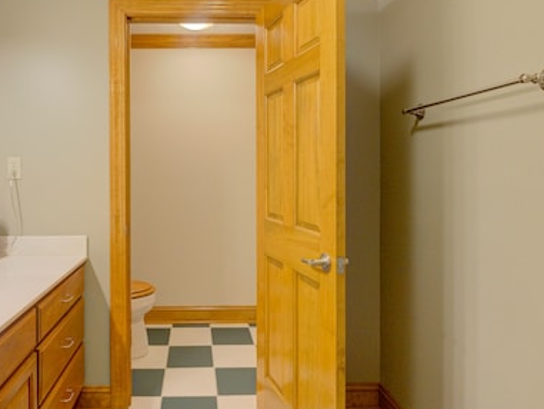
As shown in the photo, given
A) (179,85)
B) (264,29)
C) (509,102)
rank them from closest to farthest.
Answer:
(509,102) < (264,29) < (179,85)

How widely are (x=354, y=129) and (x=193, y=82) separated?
149 cm

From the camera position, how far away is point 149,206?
10.3ft

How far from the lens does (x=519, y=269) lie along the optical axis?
4.41ft

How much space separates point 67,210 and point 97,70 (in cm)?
76

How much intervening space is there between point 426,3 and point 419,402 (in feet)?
5.60

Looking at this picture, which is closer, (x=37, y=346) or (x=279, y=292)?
(x=37, y=346)

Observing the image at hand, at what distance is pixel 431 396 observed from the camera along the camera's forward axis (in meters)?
1.84

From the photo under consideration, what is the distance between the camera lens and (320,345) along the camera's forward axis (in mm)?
1579

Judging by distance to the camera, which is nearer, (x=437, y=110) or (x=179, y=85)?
(x=437, y=110)

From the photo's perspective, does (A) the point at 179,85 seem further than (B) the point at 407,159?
Yes

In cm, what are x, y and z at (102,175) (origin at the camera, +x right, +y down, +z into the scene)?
(-90, -16, 199)

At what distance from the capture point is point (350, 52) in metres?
2.18

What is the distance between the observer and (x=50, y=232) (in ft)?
6.42

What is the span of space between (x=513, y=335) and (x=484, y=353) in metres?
0.17

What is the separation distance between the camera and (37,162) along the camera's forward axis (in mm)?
1914

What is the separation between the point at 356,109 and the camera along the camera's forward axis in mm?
2208

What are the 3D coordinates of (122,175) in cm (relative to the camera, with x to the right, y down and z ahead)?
(-79, -16, 199)

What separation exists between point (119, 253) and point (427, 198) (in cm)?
149

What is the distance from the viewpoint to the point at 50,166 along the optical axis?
1.93m

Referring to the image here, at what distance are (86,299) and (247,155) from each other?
1.68 m

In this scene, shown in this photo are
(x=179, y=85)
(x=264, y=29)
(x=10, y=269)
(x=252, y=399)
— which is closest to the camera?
(x=10, y=269)

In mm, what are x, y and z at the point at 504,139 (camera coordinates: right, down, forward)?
(707, -213, 1360)
